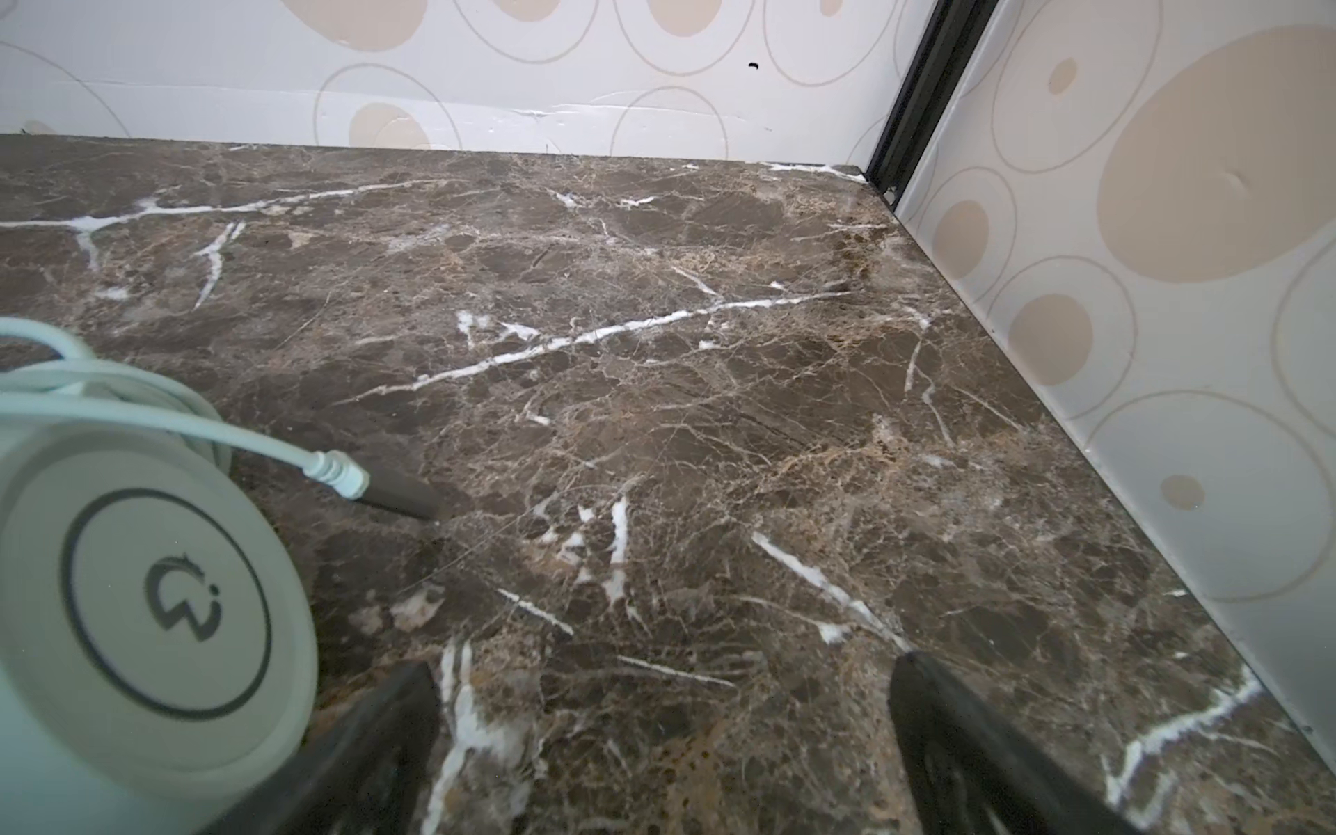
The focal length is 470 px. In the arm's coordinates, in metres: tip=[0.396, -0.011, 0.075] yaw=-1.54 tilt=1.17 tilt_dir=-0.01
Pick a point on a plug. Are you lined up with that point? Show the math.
Plug: pixel (339, 474)
Going straight down, the gripper lands at: (642, 732)
Error right in the image ≈ -0.090 m
Error up in the image ≈ 0.052 m
Image right, in the arm's axes = (cos(yaw), sin(yaw)) = (cos(-1.54), sin(-1.54)) = (0.031, -1.000)
Image up, in the arm's axes = (-sin(yaw), cos(yaw)) = (1.000, 0.031)
Move = error right · image right + error up · image up = -0.090 · (0.031, -1.000) + 0.052 · (1.000, 0.031) = (0.049, 0.092) m
Target = tip + move = (0.396, -0.011) + (0.049, 0.092) = (0.445, 0.081) m
Length of the move = √(0.049² + 0.092²) = 0.104 m
Lined up (within 0.02 m)? 0.104 ≥ 0.02, so no
